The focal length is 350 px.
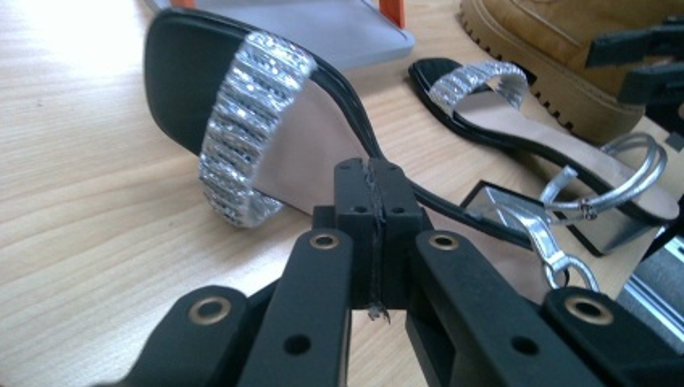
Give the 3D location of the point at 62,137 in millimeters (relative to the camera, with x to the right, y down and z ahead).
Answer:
(-165, -33, 205)

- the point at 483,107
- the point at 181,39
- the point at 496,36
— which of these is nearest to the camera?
the point at 181,39

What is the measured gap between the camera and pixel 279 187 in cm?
19.1

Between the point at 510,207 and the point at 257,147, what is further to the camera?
the point at 510,207

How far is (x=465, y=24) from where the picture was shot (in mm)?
477

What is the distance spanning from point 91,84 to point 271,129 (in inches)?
6.66

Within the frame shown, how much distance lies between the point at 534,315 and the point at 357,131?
12.9cm

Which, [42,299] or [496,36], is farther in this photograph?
[496,36]

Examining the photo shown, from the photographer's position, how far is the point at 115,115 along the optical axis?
22.6 cm

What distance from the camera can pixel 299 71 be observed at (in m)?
0.150

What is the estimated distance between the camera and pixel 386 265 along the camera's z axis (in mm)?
84

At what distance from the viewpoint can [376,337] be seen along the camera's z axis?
0.187 meters

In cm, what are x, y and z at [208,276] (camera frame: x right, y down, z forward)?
(-6.9, 4.3, 18.1)

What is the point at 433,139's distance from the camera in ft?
1.008

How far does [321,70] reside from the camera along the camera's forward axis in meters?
0.160

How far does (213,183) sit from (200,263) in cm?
4.8

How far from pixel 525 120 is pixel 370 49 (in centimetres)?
16.6

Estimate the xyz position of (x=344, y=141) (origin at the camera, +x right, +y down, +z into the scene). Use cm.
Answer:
(0.1, -2.6, 17.5)

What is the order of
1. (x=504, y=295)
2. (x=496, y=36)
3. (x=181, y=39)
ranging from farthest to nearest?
(x=496, y=36), (x=181, y=39), (x=504, y=295)

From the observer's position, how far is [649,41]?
0.260 m

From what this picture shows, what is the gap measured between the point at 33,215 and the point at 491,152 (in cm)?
33.0

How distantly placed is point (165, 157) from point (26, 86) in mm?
100

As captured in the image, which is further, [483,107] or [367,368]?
[483,107]
